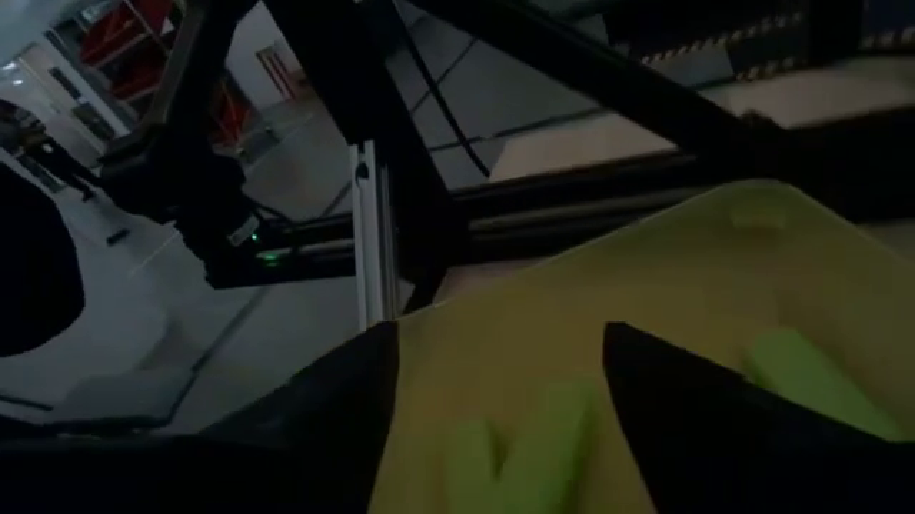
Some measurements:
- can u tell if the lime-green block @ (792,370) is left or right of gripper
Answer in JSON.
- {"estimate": "right"}
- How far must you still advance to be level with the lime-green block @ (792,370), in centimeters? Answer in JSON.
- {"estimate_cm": 3.9}
